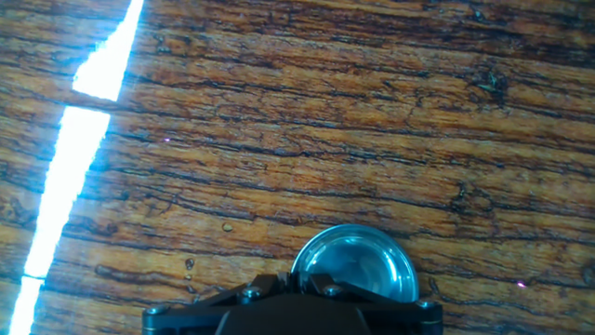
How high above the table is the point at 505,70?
Its height is 0.0 cm.
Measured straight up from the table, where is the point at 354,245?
Its height is 2.7 cm.
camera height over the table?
The camera is at 27.6 cm.
